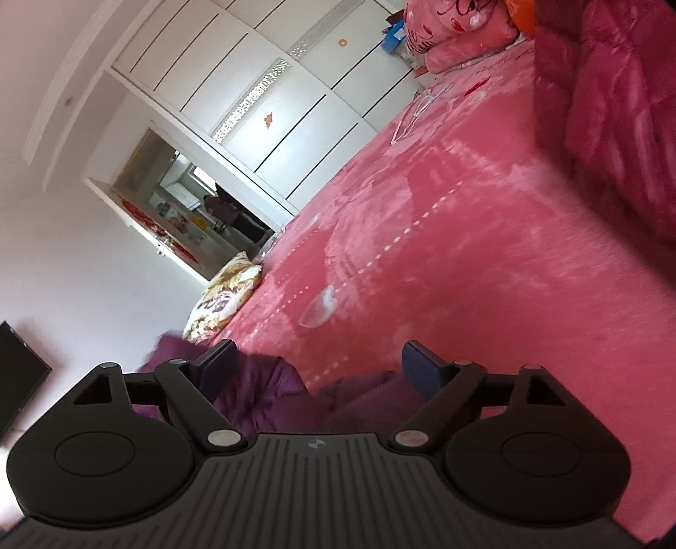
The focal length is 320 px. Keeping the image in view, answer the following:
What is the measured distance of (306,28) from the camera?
65.26 inches

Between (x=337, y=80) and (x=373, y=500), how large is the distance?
2213 millimetres

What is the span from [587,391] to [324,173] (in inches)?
82.26

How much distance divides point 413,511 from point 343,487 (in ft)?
0.042

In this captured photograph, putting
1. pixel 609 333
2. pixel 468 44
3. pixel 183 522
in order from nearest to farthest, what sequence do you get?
pixel 183 522, pixel 609 333, pixel 468 44

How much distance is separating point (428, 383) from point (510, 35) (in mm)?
870

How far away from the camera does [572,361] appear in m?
0.173

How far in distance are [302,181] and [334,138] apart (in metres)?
0.361

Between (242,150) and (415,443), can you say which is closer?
(415,443)

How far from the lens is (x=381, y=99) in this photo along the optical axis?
1.894 meters

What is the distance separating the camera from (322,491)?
0.146 ft

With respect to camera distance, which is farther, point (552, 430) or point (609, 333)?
point (609, 333)

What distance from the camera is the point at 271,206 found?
2.176 m

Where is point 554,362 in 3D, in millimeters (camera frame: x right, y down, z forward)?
(154, 62, 185)

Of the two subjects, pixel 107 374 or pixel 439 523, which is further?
pixel 107 374

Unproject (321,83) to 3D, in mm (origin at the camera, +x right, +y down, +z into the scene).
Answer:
(-108, -1250, 1830)

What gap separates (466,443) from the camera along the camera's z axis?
54 millimetres

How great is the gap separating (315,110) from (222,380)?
210.8 cm

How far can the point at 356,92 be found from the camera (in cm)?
186.9

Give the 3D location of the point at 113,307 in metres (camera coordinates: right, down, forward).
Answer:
(-1.585, 0.226, 1.857)

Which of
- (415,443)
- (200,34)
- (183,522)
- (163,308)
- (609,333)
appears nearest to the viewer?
(183,522)

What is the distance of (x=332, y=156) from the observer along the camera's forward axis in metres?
2.039

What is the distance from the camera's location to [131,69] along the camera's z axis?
161.6 centimetres
